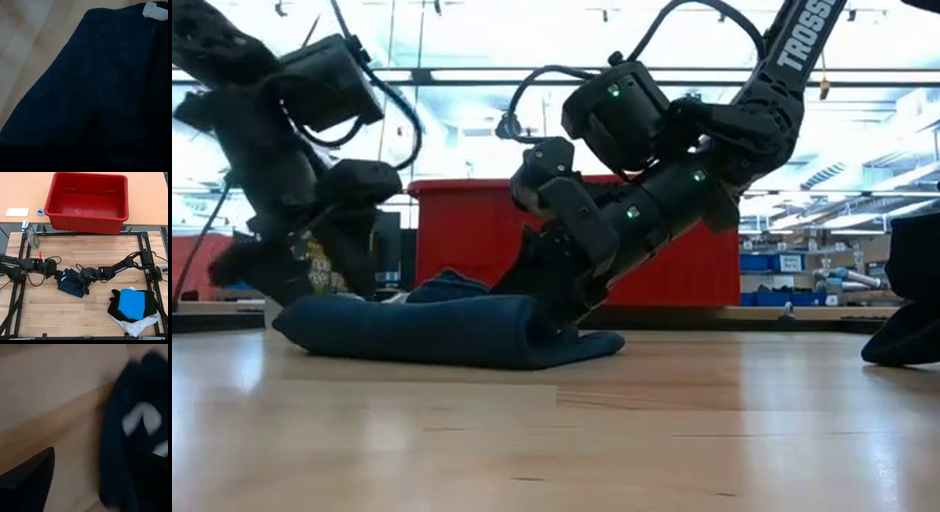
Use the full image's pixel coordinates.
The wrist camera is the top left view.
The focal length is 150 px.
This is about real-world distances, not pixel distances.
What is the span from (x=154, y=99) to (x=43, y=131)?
0.273 feet

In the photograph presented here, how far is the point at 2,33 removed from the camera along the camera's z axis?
270mm

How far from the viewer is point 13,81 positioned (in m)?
0.19

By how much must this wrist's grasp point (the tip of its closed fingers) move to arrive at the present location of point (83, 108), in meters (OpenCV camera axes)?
(-0.027, -0.001, 0.005)

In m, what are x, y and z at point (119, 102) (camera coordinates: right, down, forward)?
(0.026, 0.014, 0.109)

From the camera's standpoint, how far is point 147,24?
16.1cm

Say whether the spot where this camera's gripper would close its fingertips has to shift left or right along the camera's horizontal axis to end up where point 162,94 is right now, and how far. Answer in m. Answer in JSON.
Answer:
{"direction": "right", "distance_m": 0.029}

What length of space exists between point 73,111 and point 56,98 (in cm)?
1.9

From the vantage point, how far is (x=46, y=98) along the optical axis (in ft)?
0.41

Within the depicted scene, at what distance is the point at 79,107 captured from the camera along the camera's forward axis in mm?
113

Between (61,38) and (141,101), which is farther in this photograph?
(61,38)

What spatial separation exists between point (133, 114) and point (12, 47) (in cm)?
20.3

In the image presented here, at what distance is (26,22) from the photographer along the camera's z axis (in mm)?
263

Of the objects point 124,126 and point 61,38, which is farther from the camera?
point 61,38

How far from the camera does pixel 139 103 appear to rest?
0.347 ft

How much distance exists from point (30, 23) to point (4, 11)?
0.321ft

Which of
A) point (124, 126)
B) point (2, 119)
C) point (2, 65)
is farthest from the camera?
point (2, 65)

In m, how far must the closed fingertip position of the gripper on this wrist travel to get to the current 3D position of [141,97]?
0.02

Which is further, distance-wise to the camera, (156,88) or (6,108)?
(6,108)

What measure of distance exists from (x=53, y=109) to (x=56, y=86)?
2.1 cm

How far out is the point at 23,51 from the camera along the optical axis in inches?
8.59

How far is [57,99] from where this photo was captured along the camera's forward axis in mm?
123

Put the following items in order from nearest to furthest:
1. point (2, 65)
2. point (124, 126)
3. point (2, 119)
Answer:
point (124, 126) < point (2, 119) < point (2, 65)

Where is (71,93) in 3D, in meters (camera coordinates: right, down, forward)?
(-0.010, 0.007, 0.124)

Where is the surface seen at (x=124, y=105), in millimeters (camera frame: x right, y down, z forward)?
(29, 15, 107)
